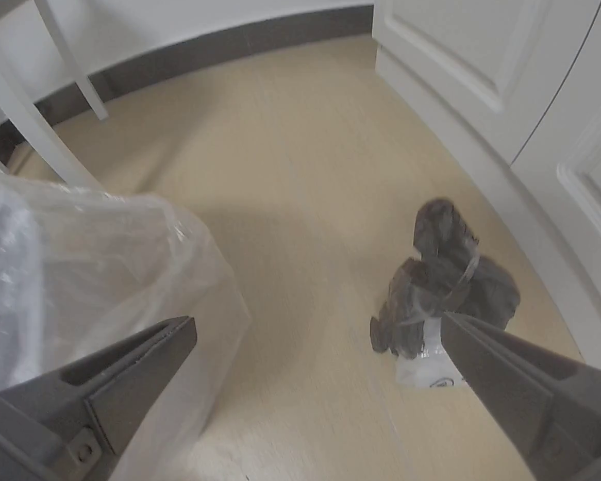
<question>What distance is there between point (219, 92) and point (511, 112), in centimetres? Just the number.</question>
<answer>56.8</answer>
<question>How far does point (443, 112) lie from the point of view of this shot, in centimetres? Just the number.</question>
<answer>36.8</answer>
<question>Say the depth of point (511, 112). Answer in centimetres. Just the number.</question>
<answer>23.3</answer>
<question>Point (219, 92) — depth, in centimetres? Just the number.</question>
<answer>53.8</answer>
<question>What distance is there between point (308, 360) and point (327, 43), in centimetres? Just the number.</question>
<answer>74.3</answer>
